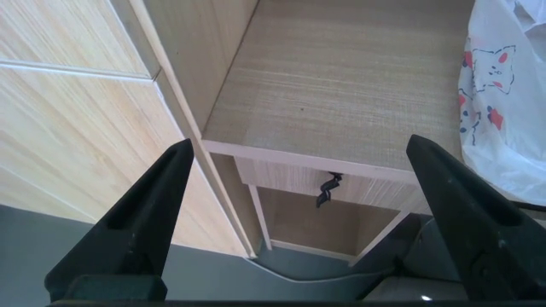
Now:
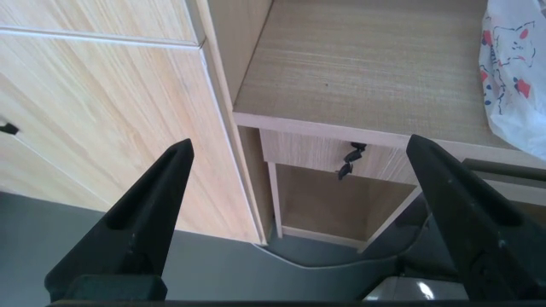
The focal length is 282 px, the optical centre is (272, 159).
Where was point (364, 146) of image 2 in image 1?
[341, 175]
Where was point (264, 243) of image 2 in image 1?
[253, 256]
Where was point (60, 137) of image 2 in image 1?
[30, 158]
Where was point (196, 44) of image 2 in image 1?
[149, 77]
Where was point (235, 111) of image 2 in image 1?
[204, 138]
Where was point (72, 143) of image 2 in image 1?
[44, 164]
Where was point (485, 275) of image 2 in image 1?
on the gripper
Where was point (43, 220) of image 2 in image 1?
[30, 231]
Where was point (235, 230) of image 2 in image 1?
[221, 245]
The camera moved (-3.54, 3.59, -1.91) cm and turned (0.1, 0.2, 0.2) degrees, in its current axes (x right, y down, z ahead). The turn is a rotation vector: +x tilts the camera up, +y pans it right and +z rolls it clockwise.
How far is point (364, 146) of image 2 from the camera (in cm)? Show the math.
Match in image 1: (341, 175)
Lens distortion: small
Without the rotation = (341, 175) rotated by (-0.1, -0.2, -0.2) degrees = (340, 175)
Parallax in y = 175 - 146 = 29 px
Pixels from centre = 175 - 159 = 16 px
Depth = (focal length · move down - pixels from centre · move ahead) / parallax = (282 · 3.59 - 16 · (-1.91)) / 29 = (1012.38 - (-30.56)) / 29 = 1042.94 / 29 = 36.0 cm
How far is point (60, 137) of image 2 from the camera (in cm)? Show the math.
Match in image 1: (30, 158)
Lens distortion: small
Without the rotation = (30, 158) rotated by (-0.1, -0.2, -0.2) degrees = (28, 159)
Parallax in x = 28 - 60 = -32 px
Pixels from centre = 28 - 272 = -244 px
Depth = (focal length · move right - pixels from centre · move ahead) / parallax = (282 · (-3.54) - (-244) · (-1.91)) / (-32) = (-998.28 - 466.04) / (-32) = -1464.32 / (-32) = 45.8 cm
